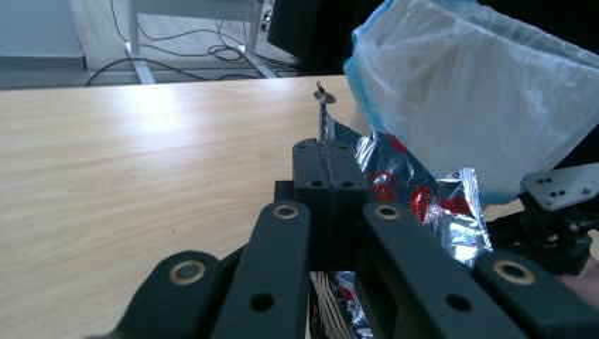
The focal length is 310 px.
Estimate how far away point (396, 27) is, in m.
0.292
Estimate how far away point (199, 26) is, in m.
2.404
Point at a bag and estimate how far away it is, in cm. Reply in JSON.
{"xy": [471, 84], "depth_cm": 23.7}
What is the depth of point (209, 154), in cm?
40.5
